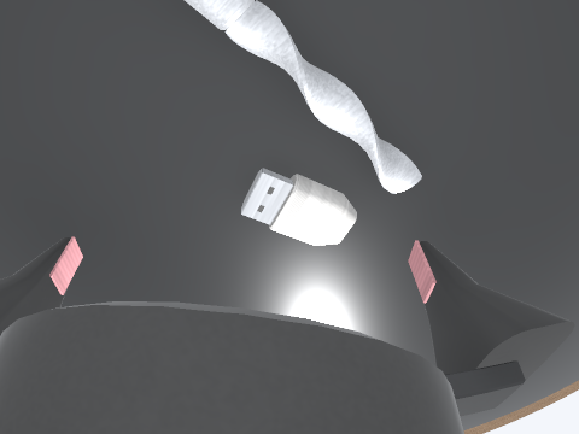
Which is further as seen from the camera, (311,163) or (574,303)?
(574,303)

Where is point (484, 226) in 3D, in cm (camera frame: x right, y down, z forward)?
(6.8, 0.3, 10.8)

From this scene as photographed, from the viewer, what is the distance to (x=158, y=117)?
81mm

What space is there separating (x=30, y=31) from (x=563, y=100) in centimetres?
15.5

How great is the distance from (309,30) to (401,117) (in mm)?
33

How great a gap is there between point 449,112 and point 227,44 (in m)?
0.060

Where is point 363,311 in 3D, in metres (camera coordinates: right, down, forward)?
(0.029, 0.037, 0.130)

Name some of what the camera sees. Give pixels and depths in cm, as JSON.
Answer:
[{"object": "plug", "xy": [299, 207], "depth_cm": 9.0}]

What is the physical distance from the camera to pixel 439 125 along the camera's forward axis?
8.6cm

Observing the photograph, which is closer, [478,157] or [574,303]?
[478,157]

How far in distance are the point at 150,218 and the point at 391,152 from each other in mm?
72

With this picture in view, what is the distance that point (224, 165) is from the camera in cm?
9.1

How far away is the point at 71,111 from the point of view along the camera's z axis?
77mm

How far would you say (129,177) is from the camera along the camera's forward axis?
9.1 centimetres

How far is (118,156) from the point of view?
8.6 cm

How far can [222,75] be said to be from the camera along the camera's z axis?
7.6cm

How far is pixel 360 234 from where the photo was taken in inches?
4.20

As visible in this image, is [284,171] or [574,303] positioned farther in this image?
[574,303]
